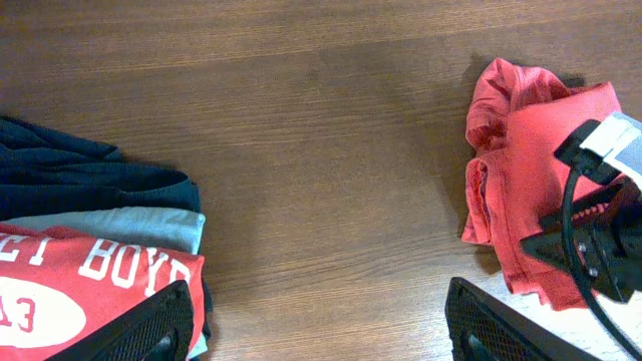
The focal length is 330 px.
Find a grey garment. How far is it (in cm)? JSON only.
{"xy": [145, 226], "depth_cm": 30.2}
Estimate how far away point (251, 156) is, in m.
0.379
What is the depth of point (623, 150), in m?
0.217
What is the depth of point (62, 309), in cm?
25.0
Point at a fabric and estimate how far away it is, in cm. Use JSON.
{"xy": [518, 161], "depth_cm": 33.5}
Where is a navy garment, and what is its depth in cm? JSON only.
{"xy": [65, 174], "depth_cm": 34.3}
